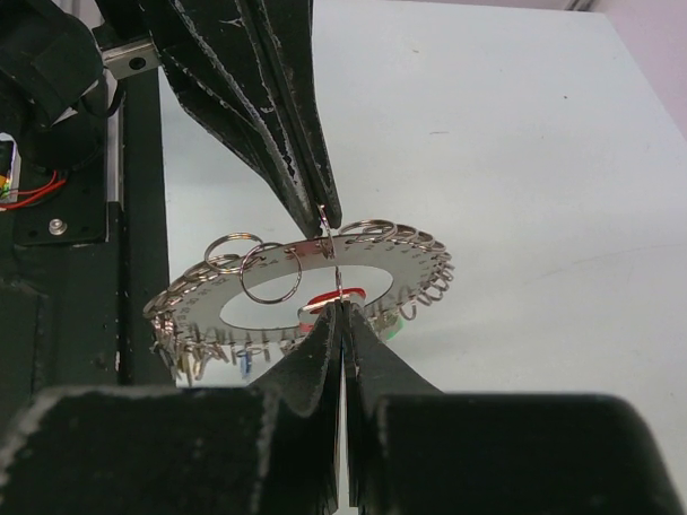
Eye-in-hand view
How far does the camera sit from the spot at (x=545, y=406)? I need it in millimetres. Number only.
33

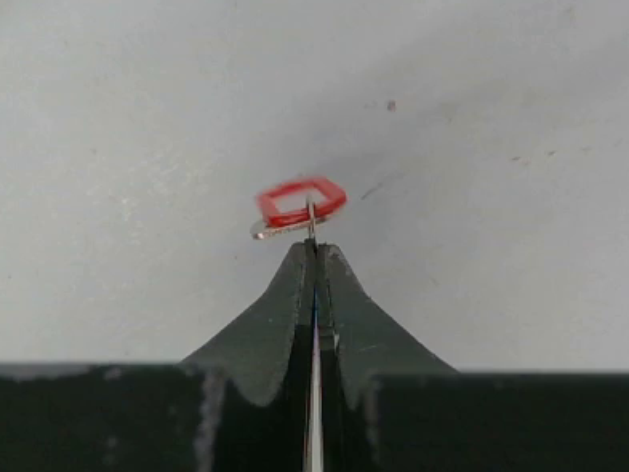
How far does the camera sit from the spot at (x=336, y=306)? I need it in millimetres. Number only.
104

